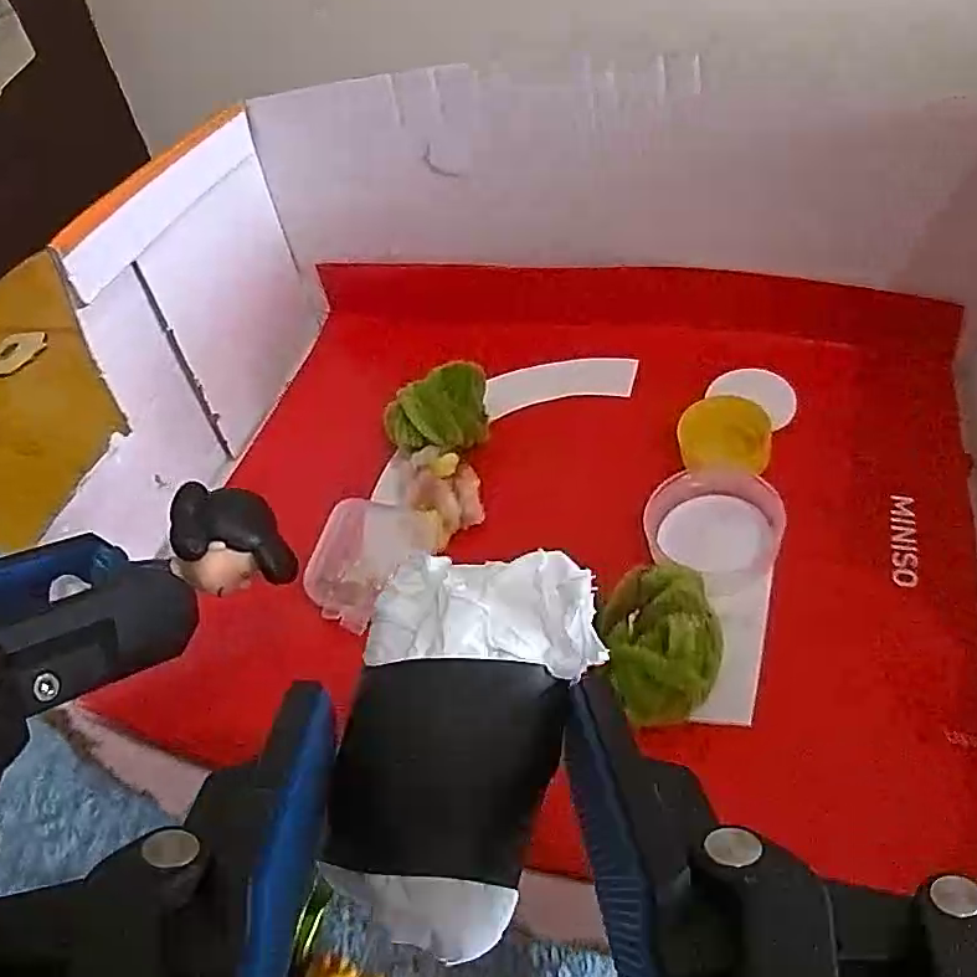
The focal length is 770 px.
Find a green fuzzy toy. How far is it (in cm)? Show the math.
Location: (661, 630)
Opposite edges: (643, 567), (682, 719)
Size in the image = √((682 - 643)² + (719 - 567)²) = 157 px
Actual size ≈ 3.7 cm
Distance = focal length × actual size / size in the image = 770 × 3.7 / 157 = 18.1 cm
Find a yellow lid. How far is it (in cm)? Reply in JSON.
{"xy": [723, 427], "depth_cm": 22.7}
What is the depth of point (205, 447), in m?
0.28
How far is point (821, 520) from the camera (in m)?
0.21
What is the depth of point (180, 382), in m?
0.26
